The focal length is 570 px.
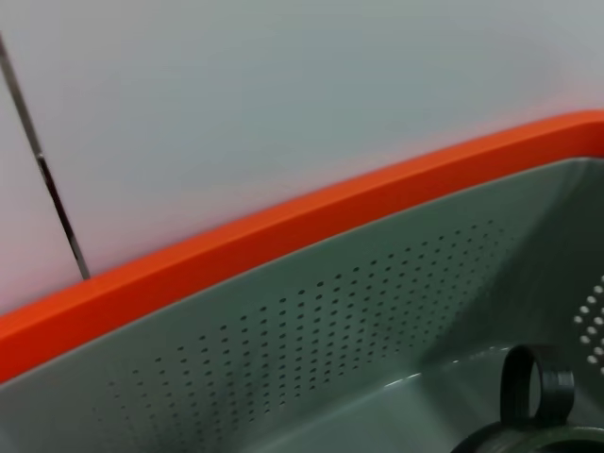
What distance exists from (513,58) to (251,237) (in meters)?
0.13

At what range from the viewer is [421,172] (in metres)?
0.25

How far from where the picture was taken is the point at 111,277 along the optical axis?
0.684 feet

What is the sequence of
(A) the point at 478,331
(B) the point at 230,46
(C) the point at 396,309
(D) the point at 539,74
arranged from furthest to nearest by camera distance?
1. (A) the point at 478,331
2. (C) the point at 396,309
3. (D) the point at 539,74
4. (B) the point at 230,46

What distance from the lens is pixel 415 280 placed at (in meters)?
0.31

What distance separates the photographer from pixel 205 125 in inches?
7.76

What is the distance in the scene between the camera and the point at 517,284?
35.6cm

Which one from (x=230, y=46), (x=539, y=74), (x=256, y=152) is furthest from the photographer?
(x=539, y=74)

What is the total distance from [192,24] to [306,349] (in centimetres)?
18.5

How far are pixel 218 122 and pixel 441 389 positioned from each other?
0.26 meters

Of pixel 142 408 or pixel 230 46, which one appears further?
pixel 142 408

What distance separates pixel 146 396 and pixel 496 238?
0.20m

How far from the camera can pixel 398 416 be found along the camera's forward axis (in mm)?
365

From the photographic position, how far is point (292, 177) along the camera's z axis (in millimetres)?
231

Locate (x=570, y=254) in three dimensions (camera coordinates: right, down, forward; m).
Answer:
(0.157, 0.014, 0.332)

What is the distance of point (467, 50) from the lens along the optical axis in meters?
0.23

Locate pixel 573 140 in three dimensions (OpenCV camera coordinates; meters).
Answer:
(0.134, -0.043, 0.280)

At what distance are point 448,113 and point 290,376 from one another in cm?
16.2

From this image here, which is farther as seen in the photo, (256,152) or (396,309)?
(396,309)

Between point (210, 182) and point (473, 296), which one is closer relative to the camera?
point (210, 182)

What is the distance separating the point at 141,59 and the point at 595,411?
0.35m

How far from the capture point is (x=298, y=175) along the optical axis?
23.2 cm

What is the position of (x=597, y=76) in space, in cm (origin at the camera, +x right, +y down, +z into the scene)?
(14.3, -7.3, 27.5)
